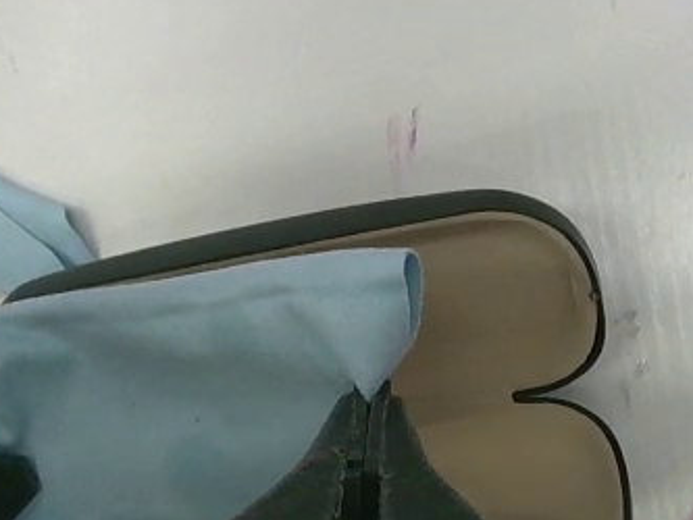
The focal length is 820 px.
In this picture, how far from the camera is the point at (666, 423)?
7.8 inches.
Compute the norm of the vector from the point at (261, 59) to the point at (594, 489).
6.0 inches.
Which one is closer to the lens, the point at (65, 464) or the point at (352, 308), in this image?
The point at (352, 308).
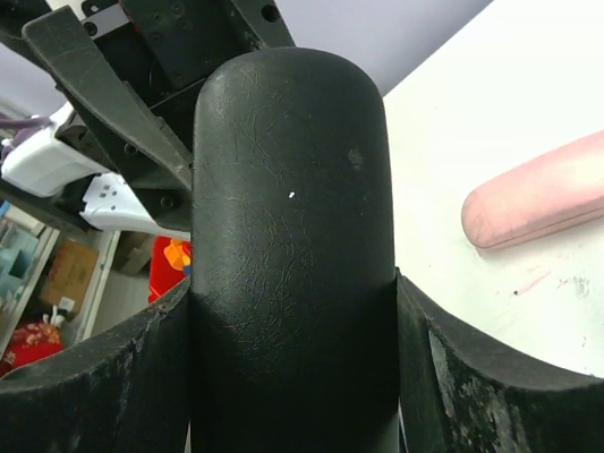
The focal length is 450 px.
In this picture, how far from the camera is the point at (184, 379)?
4.7 inches.
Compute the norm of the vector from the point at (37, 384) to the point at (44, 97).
29.4 inches.
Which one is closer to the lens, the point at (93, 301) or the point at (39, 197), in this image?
The point at (39, 197).
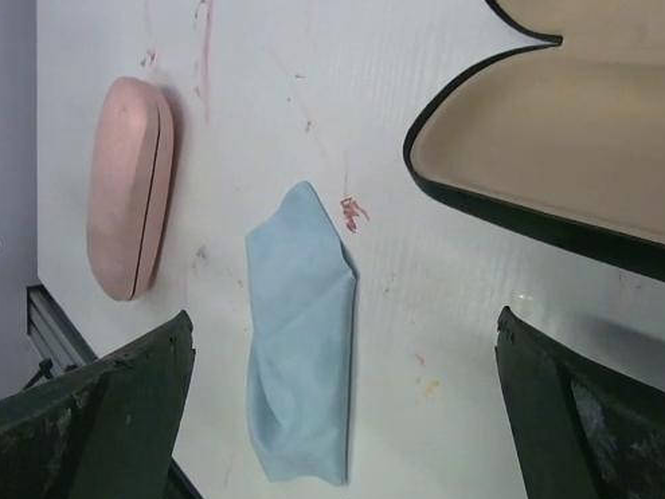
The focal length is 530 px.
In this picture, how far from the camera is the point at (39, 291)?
27.3 inches.
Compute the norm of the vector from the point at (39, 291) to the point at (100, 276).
14.5 inches.
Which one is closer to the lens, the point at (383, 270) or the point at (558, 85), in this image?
The point at (558, 85).
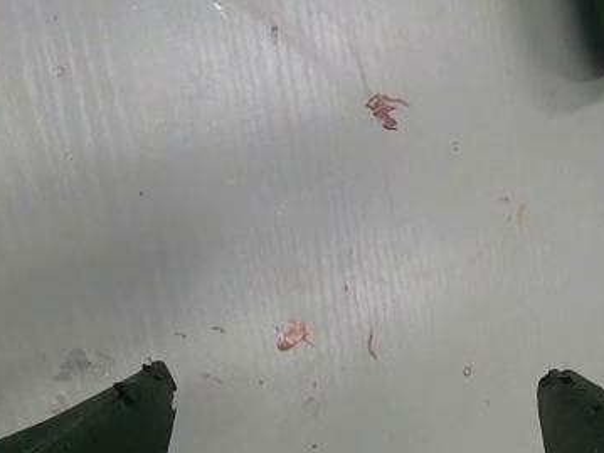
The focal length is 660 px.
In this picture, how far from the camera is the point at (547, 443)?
5.3 inches.
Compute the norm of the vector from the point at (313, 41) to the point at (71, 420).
6.7 inches.
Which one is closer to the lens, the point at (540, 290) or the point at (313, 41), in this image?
The point at (313, 41).
